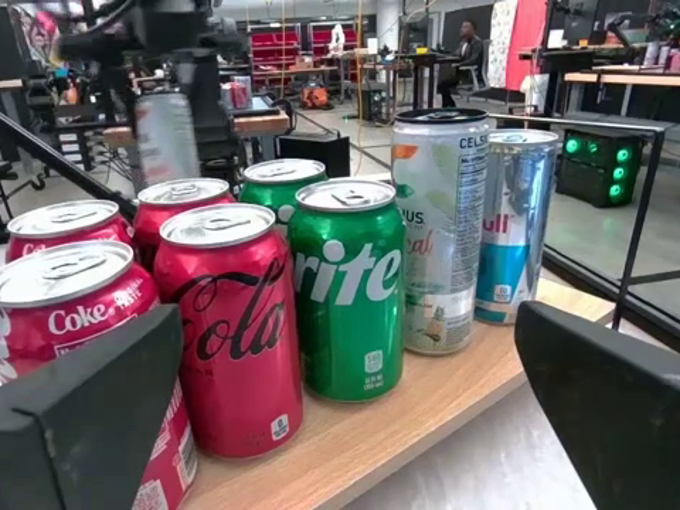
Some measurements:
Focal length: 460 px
Q: lateral offset of the red cans from the end effector's fingertips.
A) 4.6 cm to the left B) 4.6 cm to the right
-> A
If the gripper moves 4.4 cm in the direction it points, is it still short of the red cans, or not?
A) Yes B) No
-> A
